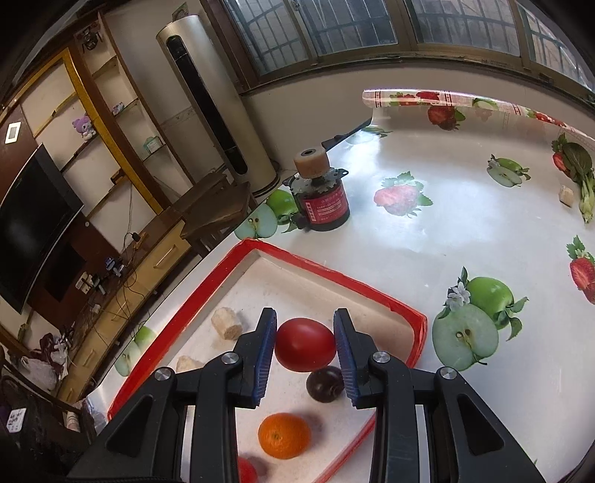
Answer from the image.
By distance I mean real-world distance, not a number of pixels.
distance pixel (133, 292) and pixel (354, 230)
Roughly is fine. 169 cm
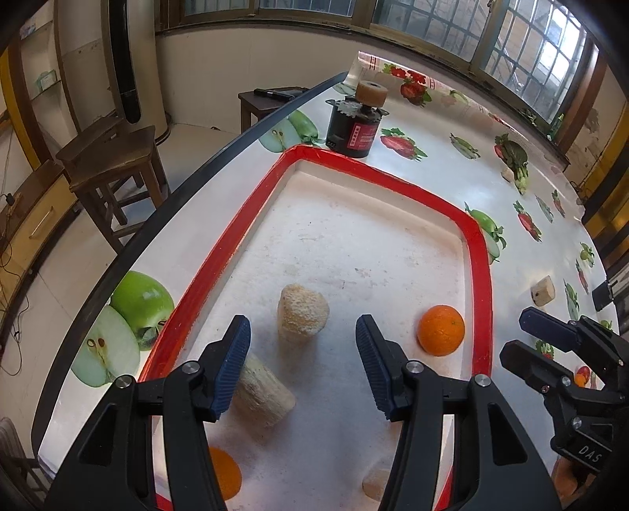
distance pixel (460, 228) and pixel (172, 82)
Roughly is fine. 203 cm
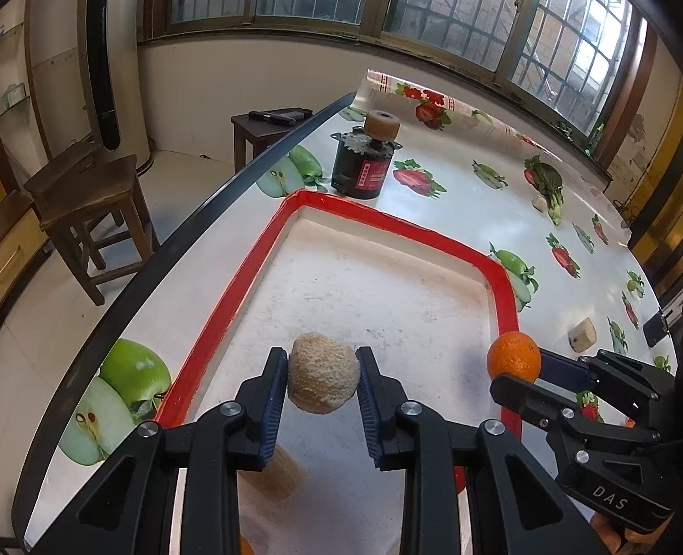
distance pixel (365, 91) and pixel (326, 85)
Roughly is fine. 86 cm
